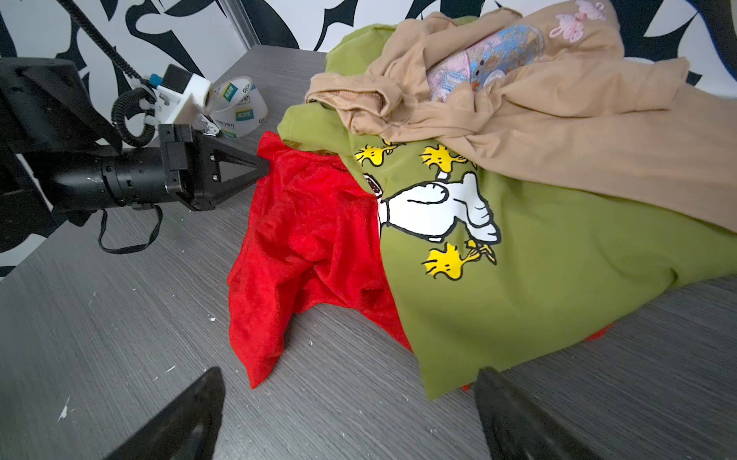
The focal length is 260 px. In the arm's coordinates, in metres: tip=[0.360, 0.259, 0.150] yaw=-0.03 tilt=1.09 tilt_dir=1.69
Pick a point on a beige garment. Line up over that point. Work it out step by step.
Beige garment: pixel (587, 120)
Where the gripper would land: (397, 399)
Gap right in the picture ≈ 0.189 m
Gap up in the picture ≈ 0.183 m
Picture right, in the arm's axes = (cos(yaw), sin(yaw)) = (cos(-0.03), sin(-0.03)) = (1.000, -0.030)
Picture up, in the arm's axes = (-sin(yaw), cos(yaw)) = (0.030, 1.000)
Move = gap right × picture right + gap up × picture up = 0.189 × (1.000, -0.030) + 0.183 × (0.030, 1.000) = (0.194, 0.177) m
New position = tip + move = (0.360, 0.259) + (0.194, 0.177) = (0.554, 0.436) m
Distance to move = √(0.194² + 0.177²) = 0.263 m
Lined up to begin with (within 0.02 m)? 0.263 ≥ 0.02, so no
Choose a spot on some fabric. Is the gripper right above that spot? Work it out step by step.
Fabric: pixel (587, 253)
Where the gripper would land: (397, 399)
Gap right in the picture ≈ 0.145 m
Gap up in the picture ≈ 0.074 m
Picture right, in the arm's axes = (cos(yaw), sin(yaw)) = (cos(-0.03), sin(-0.03)) = (1.000, -0.030)
Picture up, in the arm's axes = (-sin(yaw), cos(yaw)) = (0.030, 1.000)
Move = gap right × picture right + gap up × picture up = 0.145 × (1.000, -0.030) + 0.074 × (0.030, 1.000) = (0.147, 0.070) m
New position = tip + move = (0.360, 0.259) + (0.147, 0.070) = (0.507, 0.329) m
Distance to move = √(0.147² + 0.070²) = 0.163 m
Lined up (within 0.02 m)? 0.163 ≥ 0.02, so no
